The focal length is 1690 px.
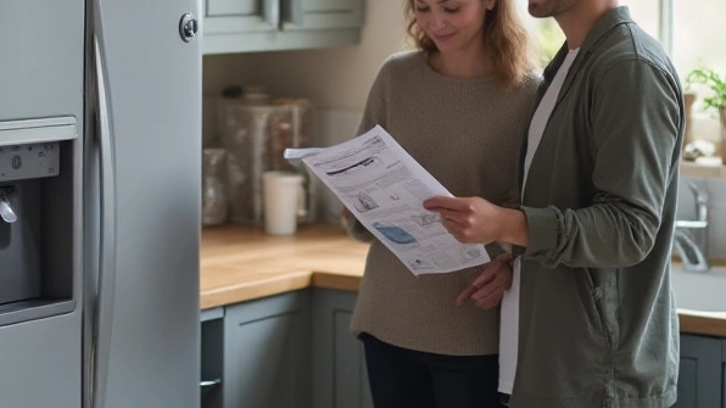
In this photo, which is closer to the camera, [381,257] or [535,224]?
[535,224]

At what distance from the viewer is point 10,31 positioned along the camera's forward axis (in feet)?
9.51

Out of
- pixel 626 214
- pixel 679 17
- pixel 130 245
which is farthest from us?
pixel 679 17

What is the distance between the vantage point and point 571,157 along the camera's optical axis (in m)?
2.79

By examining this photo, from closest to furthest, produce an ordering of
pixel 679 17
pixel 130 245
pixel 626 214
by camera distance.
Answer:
pixel 626 214
pixel 130 245
pixel 679 17

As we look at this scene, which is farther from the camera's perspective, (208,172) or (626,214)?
(208,172)

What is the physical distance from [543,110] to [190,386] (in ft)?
3.23

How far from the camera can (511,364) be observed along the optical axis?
296 centimetres

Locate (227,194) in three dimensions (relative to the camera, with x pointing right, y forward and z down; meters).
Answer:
(-0.36, 4.45, -0.03)

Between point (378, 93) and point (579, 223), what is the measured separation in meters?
0.73

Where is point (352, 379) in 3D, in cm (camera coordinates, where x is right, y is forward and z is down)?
(-2, 378, 39)

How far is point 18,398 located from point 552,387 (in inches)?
37.1

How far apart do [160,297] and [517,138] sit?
764mm

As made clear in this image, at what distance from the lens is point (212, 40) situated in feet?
12.8

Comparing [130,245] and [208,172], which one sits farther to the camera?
[208,172]

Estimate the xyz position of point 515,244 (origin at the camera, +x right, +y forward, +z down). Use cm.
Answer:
(24, 270, 6)

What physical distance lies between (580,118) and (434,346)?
0.58 m

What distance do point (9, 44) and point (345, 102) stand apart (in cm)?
168

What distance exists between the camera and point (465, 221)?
109 inches

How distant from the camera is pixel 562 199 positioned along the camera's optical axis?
9.16ft

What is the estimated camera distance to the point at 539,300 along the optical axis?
285 centimetres

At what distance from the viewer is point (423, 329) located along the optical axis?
3144 mm

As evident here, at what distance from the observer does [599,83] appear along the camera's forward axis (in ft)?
8.98
